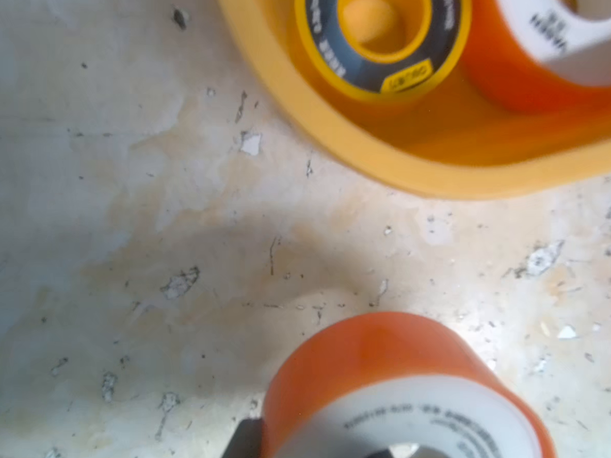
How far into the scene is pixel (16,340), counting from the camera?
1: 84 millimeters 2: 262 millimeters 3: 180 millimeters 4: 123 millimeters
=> 4
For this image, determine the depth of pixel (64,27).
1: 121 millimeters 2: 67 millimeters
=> 1
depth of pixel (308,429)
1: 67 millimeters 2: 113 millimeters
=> 1
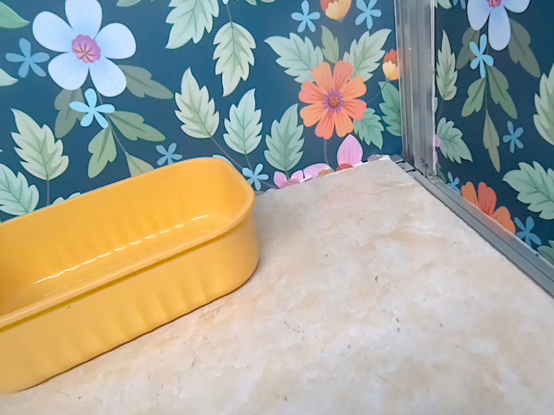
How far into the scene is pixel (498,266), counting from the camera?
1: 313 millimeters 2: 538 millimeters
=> 1
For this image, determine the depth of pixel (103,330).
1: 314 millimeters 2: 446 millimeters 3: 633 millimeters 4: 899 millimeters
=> 1
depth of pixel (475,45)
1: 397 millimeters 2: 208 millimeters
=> 1
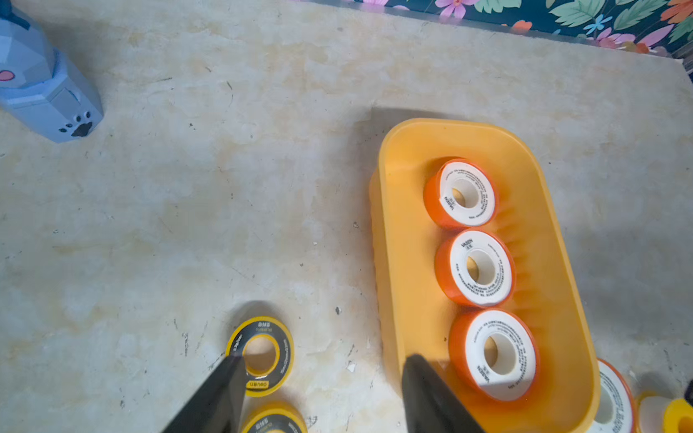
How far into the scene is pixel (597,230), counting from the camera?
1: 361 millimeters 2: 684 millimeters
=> 1
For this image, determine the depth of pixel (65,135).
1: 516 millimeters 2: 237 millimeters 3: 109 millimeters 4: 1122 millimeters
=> 2
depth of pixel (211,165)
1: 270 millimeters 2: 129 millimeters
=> 1
